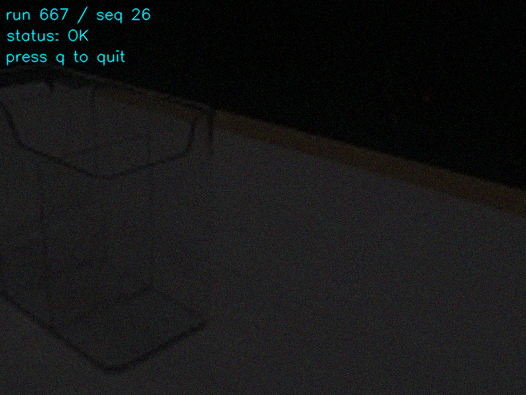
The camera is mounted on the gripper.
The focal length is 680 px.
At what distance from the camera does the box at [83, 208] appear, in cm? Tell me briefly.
24.9 cm or so.
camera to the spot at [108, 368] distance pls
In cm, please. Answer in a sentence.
I'd estimate 27.7 cm.
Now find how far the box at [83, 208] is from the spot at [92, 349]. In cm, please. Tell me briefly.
Somewhere around 6.6 cm.
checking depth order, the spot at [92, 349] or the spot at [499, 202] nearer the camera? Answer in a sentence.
It's the spot at [92, 349].
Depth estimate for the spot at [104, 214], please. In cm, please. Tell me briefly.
Somewhere near 24.5 cm.
